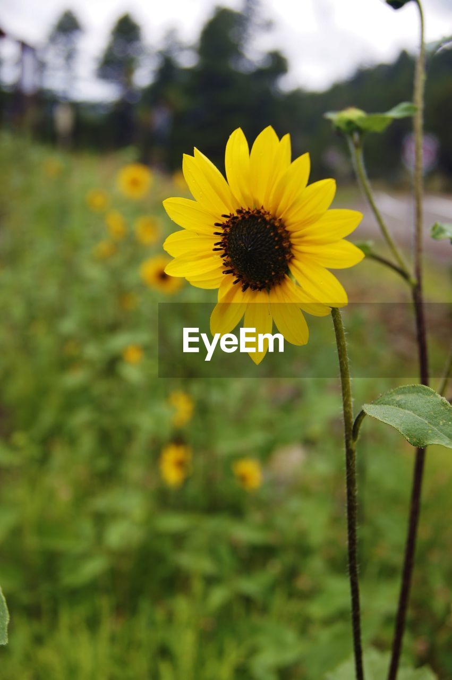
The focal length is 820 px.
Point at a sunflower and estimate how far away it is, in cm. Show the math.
Location: (261, 237)
Opposite edges: (226, 145), (306, 340)
Apparent size = sqrt((306 - 226)^2 + (340 - 145)^2) = 211 px
True size ≈ 6.0 cm
Depth = focal length * true size / apparent size = 820 * 6.0 / 211 = 23.3 cm
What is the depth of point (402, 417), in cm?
22.1
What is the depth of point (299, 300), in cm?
23.4
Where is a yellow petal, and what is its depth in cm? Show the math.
Location: (238, 168)
Opposite edges: (235, 130), (243, 206)
Apparent size = sqrt((243 - 235)^2 + (206 - 130)^2) = 76 px
True size ≈ 2.1 cm
Depth = focal length * true size / apparent size = 820 * 2.1 / 76 = 22.7 cm
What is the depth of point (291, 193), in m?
0.228
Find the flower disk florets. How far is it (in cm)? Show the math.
Location: (254, 248)
Opposite edges: (238, 209), (270, 288)
Apparent size = sqrt((270 - 238)^2 + (288 - 209)^2) = 85 px
True size ≈ 2.5 cm
Depth = focal length * true size / apparent size = 820 * 2.5 / 85 = 24.1 cm
